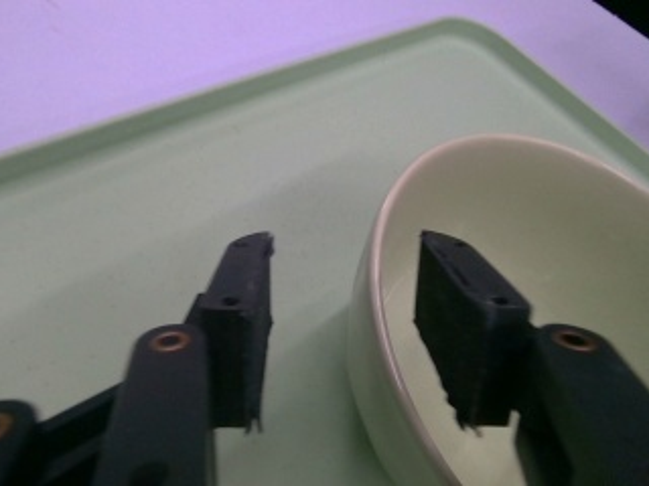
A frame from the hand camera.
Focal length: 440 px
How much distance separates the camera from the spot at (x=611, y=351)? The spot at (x=611, y=351) sits about 6.7 centimetres away.
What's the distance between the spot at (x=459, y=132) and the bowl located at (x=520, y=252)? I get 10.2 centimetres.
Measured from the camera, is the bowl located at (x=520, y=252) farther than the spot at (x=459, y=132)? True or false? False
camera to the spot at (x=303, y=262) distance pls 16.7 centimetres or so.
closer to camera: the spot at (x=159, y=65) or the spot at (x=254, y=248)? That would be the spot at (x=254, y=248).
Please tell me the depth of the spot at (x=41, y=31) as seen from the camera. About 19.1 centimetres from the camera.
